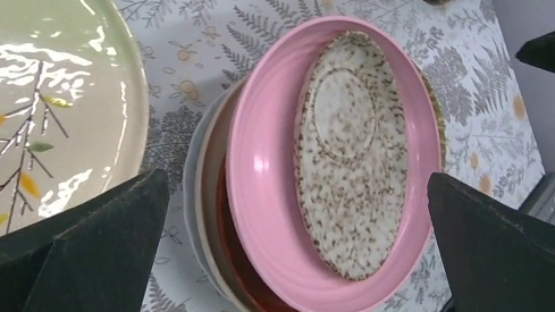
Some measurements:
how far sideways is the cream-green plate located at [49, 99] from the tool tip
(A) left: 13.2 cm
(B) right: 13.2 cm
(A)
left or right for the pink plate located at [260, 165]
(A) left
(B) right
(A)
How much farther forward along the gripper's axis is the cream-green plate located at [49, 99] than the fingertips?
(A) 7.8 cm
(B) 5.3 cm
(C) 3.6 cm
(A)
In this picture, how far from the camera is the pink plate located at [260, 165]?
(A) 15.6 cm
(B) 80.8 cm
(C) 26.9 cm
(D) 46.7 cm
(C)
